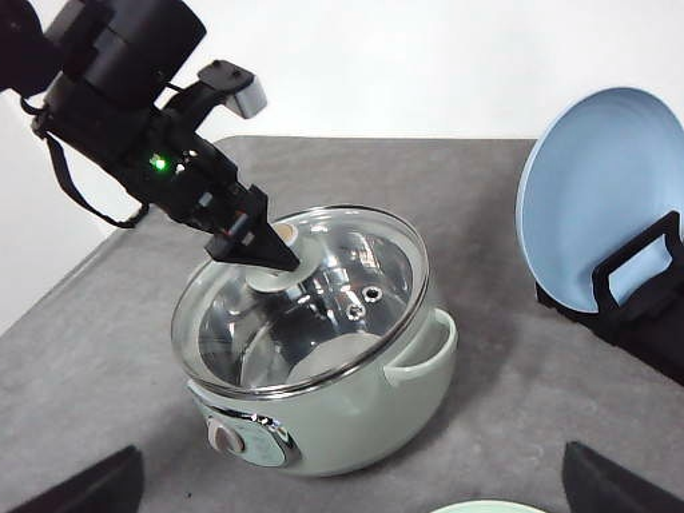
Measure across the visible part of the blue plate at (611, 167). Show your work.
True span ≈ 19.4 cm
Edge pixels: (525, 258), (680, 125)
Apparent span = sqrt((680 - 525)^2 + (258 - 125)^2) = 204 px
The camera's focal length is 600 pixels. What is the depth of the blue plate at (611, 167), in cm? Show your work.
Distance = focal length * true span / apparent span = 600 * 19.4 / 204 = 57.1 cm
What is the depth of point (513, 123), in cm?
84.8
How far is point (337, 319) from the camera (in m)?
0.645
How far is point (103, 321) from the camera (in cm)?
83.8
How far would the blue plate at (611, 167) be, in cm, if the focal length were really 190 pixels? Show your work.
Distance = focal length * true span / apparent span = 190 * 19.4 / 204 = 18.1 cm
